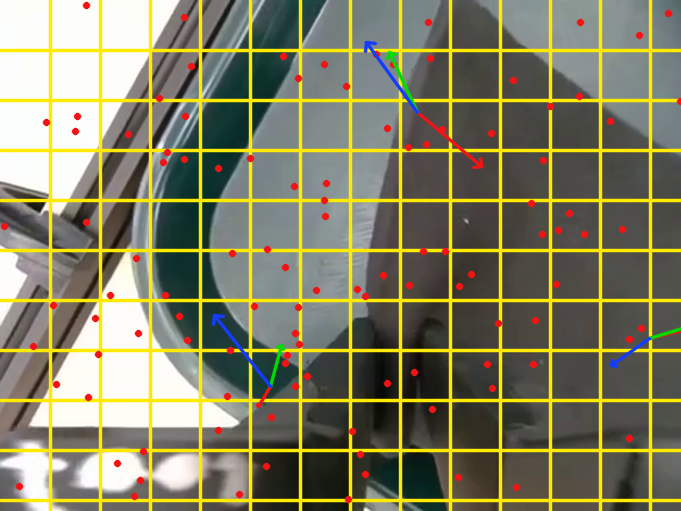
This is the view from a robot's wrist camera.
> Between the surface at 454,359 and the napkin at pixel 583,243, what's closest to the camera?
surface at 454,359
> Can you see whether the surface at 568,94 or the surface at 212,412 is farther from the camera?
surface at 212,412
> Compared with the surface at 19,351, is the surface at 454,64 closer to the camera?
Yes.
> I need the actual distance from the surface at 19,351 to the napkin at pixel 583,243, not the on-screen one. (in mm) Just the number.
227
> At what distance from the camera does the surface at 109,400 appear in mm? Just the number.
201
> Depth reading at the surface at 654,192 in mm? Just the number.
146
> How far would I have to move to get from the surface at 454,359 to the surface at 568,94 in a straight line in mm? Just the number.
121
